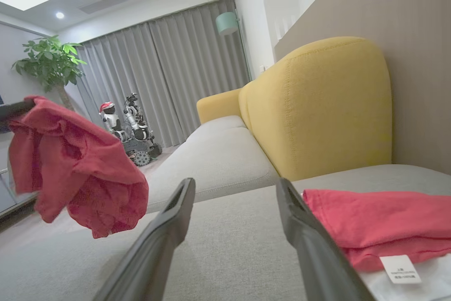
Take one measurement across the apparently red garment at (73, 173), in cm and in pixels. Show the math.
Real size: about 13.5 cm
Opposite edges: (45, 221), (100, 128)
Size in the image = sqrt((100 - 45)^2 + (221 - 128)^2) = 108 px
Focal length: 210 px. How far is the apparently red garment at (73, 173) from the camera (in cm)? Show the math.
Depth = focal length * real size / size in the image = 210 * 13.5 / 108 = 26.2 cm
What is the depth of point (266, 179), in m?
0.68
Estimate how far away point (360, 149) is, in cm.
57.7
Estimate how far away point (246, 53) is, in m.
3.33
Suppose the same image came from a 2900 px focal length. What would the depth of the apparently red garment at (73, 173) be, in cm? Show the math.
Depth = focal length * real size / size in the image = 2900 * 13.5 / 108 = 362.5 cm
